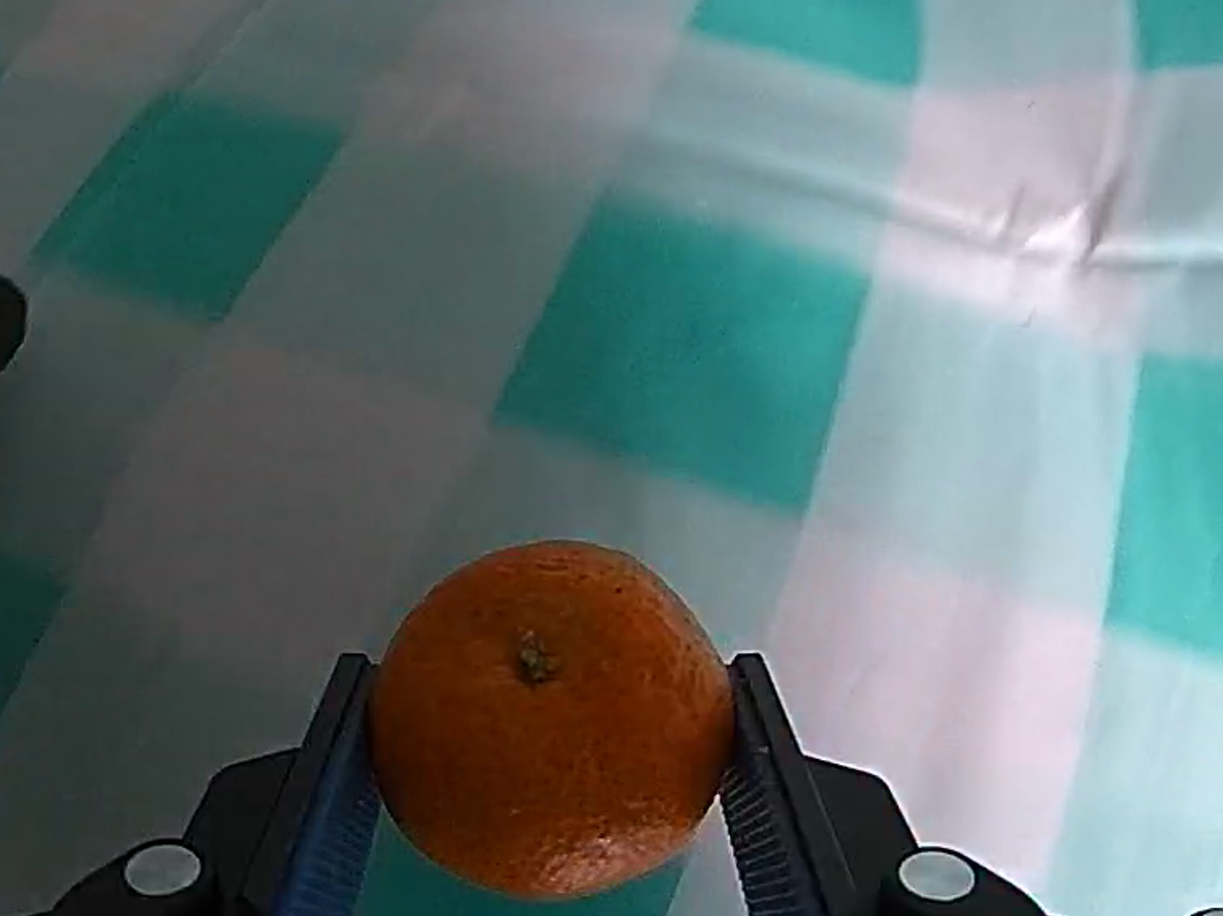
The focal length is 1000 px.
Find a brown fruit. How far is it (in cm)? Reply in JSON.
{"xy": [549, 697], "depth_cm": 10.0}
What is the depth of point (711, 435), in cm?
17.1
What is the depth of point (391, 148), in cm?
20.6
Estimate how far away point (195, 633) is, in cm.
15.7
